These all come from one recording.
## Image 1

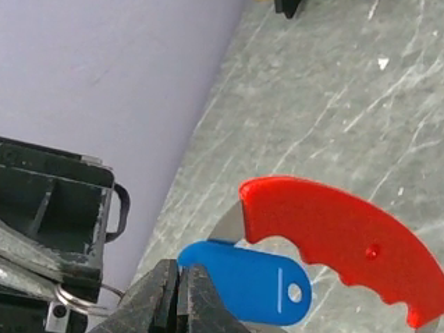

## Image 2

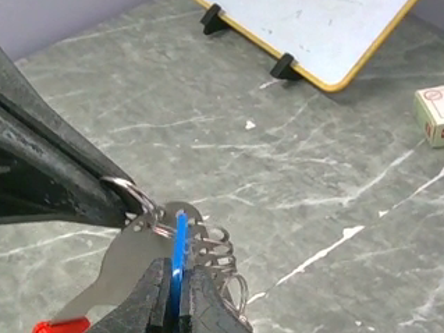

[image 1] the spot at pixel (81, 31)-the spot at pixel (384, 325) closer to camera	the spot at pixel (384, 325)
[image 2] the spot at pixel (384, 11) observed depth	59.3 cm
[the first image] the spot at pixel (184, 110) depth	80.6 cm
